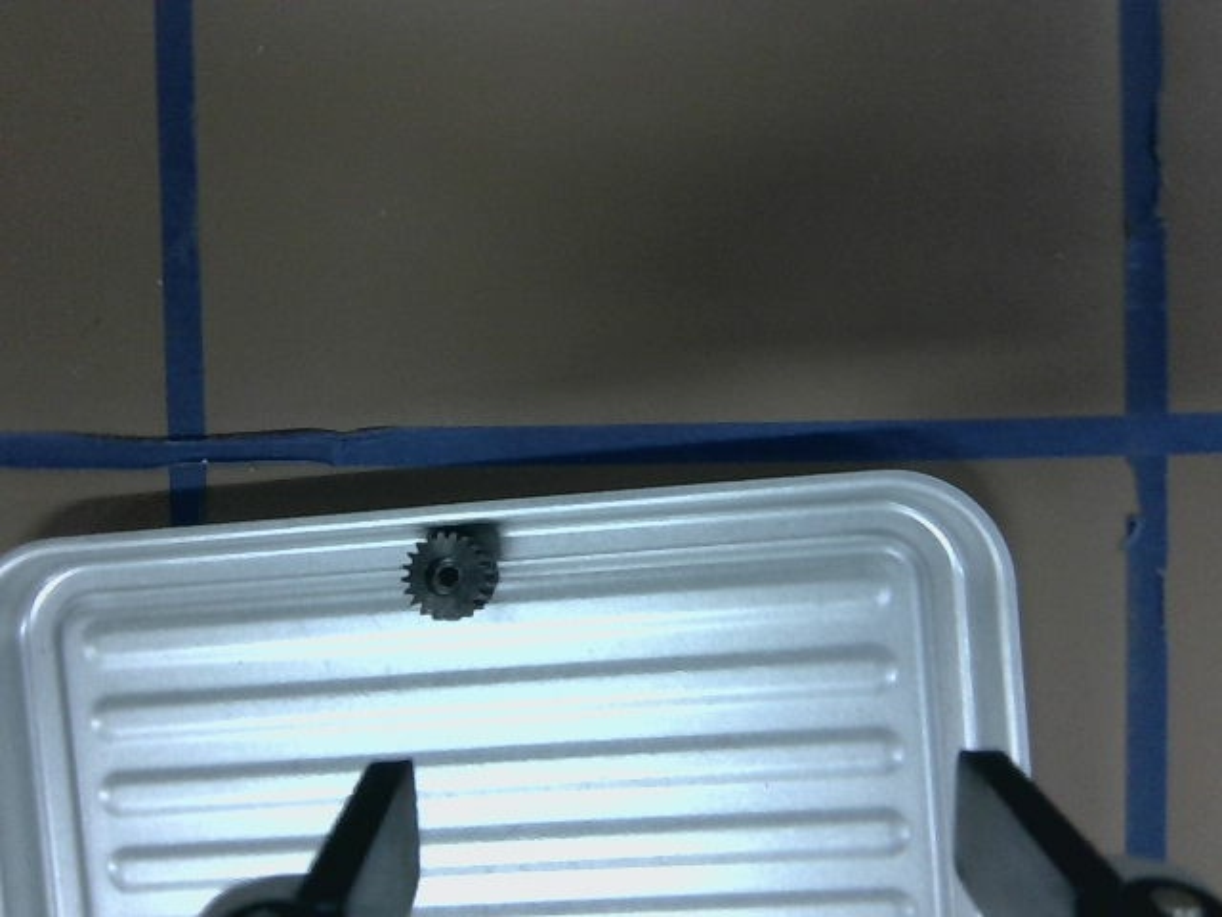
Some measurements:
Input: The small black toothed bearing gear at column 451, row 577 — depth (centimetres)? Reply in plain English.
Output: Looking through the camera, the small black toothed bearing gear at column 451, row 577 is about 21.9 cm away.
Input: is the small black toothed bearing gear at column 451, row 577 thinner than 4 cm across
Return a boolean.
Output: true
